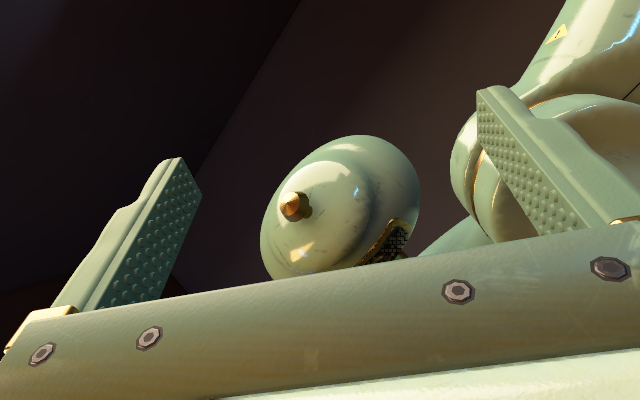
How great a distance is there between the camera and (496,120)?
122 mm

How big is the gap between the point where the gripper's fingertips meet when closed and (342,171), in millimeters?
154

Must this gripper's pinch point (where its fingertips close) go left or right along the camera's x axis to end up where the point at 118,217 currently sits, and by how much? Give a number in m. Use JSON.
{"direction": "left", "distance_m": 0.067}

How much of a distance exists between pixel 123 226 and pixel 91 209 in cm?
291.1

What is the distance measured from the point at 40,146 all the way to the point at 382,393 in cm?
244.2

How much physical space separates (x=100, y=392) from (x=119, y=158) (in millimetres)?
2743

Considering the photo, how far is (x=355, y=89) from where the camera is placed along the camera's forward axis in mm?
2646

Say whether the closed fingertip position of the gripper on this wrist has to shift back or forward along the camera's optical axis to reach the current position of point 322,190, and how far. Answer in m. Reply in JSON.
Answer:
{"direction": "forward", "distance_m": 0.150}

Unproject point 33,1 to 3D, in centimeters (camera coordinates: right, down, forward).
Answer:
(-111.1, -77.0, 153.2)

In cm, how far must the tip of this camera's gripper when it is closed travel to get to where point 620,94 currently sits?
13.4

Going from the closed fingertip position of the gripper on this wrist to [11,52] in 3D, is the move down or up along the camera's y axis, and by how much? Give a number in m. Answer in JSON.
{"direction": "up", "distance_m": 0.578}

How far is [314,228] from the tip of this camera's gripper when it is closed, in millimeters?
150

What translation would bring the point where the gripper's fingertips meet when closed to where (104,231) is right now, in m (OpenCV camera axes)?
(-0.069, 0.030, -0.029)

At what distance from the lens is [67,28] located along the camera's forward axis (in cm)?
169.8

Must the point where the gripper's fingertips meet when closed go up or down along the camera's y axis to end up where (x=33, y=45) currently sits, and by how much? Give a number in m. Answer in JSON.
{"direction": "up", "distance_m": 0.623}

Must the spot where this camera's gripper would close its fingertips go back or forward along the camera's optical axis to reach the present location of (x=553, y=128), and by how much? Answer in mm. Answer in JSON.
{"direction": "back", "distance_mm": 45}

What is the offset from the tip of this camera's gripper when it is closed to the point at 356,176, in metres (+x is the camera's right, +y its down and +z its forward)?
(0.025, 0.002, 0.150)

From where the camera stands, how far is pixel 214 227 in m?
3.291

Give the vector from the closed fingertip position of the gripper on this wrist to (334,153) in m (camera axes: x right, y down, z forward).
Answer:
(0.010, -0.019, 0.181)

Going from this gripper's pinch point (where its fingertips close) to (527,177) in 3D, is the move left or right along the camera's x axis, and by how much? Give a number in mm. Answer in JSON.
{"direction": "right", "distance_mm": 53}
